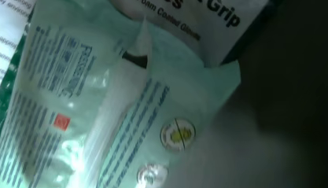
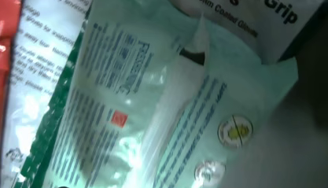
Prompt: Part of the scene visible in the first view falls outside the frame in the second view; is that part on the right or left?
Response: right

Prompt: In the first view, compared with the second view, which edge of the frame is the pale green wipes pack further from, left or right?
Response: right

